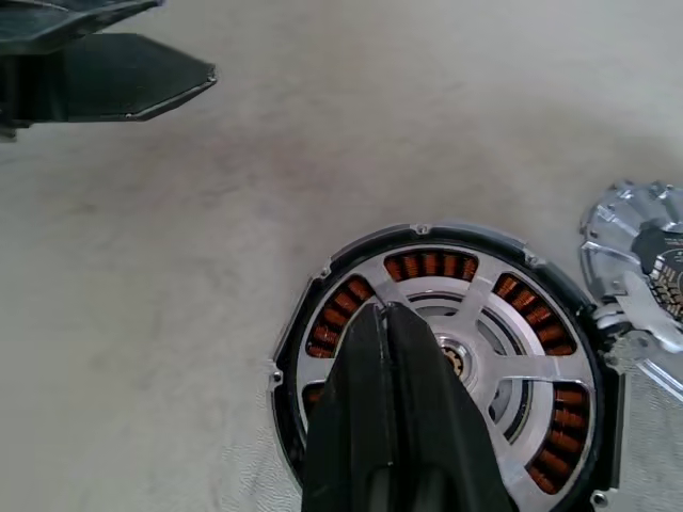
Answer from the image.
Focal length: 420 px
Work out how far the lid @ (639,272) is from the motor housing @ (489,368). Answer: Around 7.1 centimeters
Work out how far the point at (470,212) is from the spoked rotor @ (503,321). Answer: Around 7.6 centimeters
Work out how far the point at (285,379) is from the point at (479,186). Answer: Around 11.7 centimeters
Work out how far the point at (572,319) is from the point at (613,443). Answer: Around 2.9 centimeters
